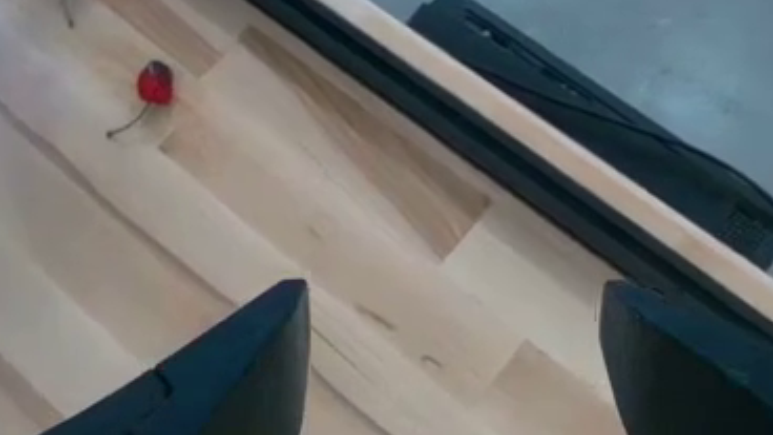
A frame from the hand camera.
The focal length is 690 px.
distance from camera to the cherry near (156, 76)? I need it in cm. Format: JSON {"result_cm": 37.0}
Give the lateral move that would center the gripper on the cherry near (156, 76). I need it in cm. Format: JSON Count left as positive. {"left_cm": 14.9}
